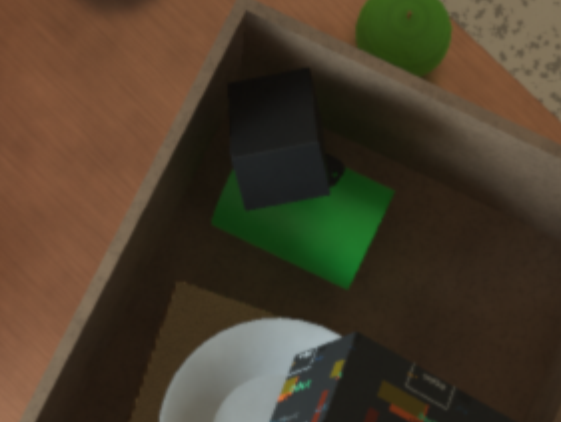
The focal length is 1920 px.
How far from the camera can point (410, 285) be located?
1.35 meters

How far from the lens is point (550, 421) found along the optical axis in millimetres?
1187

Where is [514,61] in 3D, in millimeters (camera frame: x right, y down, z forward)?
(273, -175, 2247)

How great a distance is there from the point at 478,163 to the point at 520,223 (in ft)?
0.32

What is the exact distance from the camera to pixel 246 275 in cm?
135.0

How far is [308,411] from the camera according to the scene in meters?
1.11

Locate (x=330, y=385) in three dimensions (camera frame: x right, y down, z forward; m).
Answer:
(0.029, 0.100, 1.102)

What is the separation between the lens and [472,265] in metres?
1.36

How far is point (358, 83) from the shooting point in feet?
4.10

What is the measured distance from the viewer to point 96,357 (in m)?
1.30

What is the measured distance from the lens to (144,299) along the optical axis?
134.3cm
